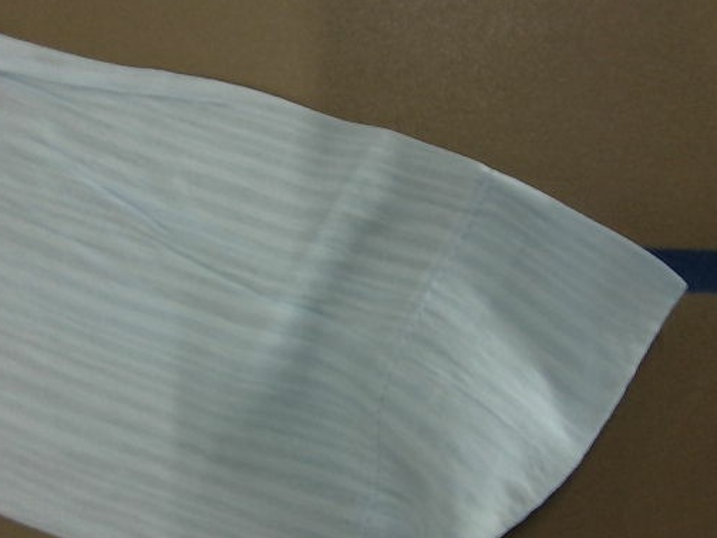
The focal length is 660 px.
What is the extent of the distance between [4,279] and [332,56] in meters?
0.104

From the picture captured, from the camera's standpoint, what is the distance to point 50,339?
0.172 metres

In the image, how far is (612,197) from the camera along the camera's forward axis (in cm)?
15.6

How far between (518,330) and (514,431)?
0.93 inches

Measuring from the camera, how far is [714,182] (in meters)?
0.154

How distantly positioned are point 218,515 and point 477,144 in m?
0.111

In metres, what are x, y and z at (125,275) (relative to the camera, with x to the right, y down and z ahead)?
(-0.060, 0.002, 0.170)

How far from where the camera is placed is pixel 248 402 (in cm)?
16.5

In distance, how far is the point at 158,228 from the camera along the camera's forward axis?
0.557 ft

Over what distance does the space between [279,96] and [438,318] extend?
0.228 feet

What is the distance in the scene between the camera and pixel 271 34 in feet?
0.553

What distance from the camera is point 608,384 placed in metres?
0.154

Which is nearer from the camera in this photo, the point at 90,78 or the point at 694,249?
the point at 694,249

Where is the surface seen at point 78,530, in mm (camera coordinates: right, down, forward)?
(-70, 66, 169)

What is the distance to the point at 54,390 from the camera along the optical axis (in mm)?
172

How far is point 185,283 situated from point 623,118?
0.116 metres

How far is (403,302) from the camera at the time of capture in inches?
6.34

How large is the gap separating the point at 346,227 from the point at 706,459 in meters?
0.100

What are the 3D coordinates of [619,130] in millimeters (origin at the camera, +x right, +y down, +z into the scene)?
(63, -34, 157)
